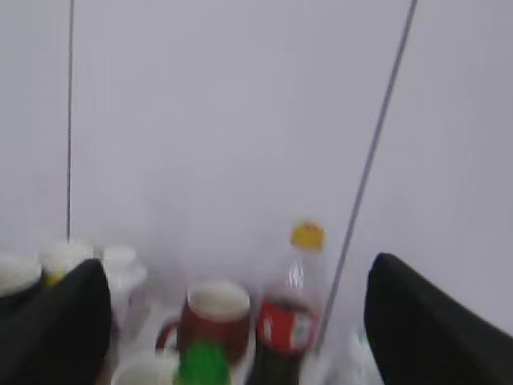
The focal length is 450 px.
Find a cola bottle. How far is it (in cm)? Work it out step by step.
Location: (287, 321)
Opposite edges: (259, 314), (317, 331)
Span in the image = sqrt((317 - 259)^2 + (331 - 314)^2) = 60 px
Physical span: about 5.6 cm
Depth = focal length * physical span / span in the image = 450 * 5.6 / 60 = 42.0 cm
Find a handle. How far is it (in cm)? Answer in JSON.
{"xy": [168, 328], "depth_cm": 54.9}
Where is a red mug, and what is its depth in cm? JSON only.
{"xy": [216, 311], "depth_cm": 54.4}
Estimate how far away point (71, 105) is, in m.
0.604
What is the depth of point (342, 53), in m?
0.463
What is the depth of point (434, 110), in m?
0.449
